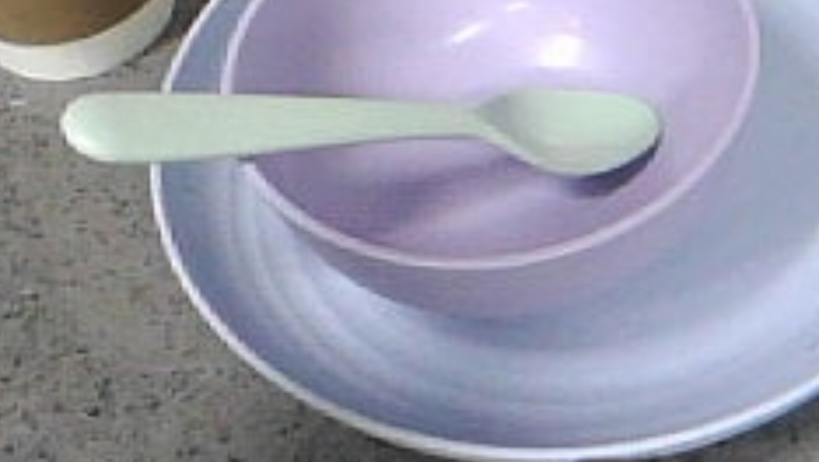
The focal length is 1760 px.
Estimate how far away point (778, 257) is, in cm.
43.5
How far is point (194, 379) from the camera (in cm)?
43.0
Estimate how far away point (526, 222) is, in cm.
44.0
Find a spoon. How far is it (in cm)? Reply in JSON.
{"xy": [579, 134], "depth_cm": 44.6}
